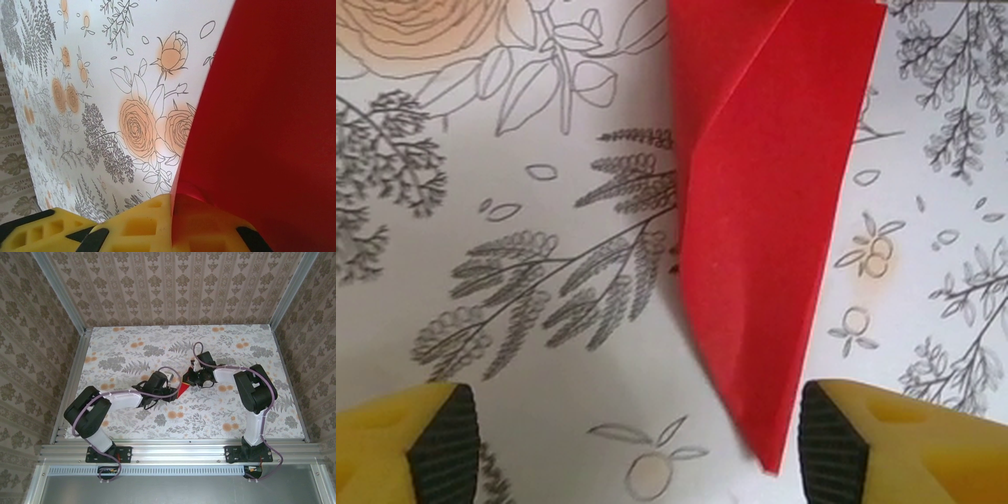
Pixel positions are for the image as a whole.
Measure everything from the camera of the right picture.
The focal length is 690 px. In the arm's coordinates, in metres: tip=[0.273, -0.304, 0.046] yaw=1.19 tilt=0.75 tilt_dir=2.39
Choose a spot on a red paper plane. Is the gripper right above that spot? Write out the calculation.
Red paper plane: at (762, 176)
Spot straight below the gripper: (583, 392)
Gap right in the image ~ 0.037 m
Gap up in the image ~ 0.040 m
Image right, in the arm's axes = (cos(yaw), sin(yaw)) = (cos(1.19), sin(1.19)) = (0.372, 0.928)
Image up, in the arm's axes = (-sin(yaw), cos(yaw)) = (-0.928, 0.372)
Move = gap right * image right + gap up * image up = 0.037 * (0.372, 0.928) + 0.040 * (-0.928, 0.372) = (-0.023, 0.049) m
Target = tip + move = (0.273, -0.304) + (-0.023, 0.049) = (0.250, -0.255) m
Length of the move = sqrt((-0.023)**2 + 0.049**2) = 0.054 m
Lined up (within 0.02 m)? 0.054 >= 0.02, so no
